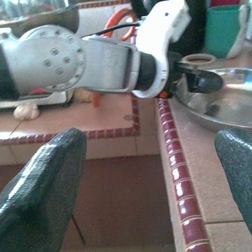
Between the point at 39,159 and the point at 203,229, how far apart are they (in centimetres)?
13.8

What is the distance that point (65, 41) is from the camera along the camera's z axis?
0.192 m

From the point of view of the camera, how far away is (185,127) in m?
0.257

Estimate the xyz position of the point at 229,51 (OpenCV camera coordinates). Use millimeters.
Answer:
(208, -150, 416)

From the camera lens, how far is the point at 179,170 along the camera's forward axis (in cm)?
20.5

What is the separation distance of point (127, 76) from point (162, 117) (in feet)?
0.260

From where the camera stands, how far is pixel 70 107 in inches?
21.91

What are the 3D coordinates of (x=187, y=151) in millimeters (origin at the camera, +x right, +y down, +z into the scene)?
(66, 26, 225)

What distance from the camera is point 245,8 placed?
0.363 meters

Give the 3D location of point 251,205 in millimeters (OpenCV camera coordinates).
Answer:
(43, 27, 71)

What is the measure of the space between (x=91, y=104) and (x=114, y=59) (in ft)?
1.118

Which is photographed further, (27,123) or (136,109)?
(27,123)

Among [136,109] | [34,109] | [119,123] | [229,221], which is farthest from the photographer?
[34,109]

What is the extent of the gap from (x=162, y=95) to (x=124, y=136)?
19.4 cm

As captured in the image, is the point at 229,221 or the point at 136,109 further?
the point at 136,109

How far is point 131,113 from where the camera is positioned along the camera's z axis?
1.609ft

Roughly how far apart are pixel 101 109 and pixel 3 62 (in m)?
0.344

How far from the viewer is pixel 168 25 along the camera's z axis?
0.233 metres

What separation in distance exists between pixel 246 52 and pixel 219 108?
0.818ft

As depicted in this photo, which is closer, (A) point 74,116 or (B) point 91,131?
(B) point 91,131

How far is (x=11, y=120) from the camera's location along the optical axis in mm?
545

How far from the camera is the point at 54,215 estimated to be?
0.064 meters

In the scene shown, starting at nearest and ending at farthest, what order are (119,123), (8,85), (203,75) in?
(8,85) < (203,75) < (119,123)
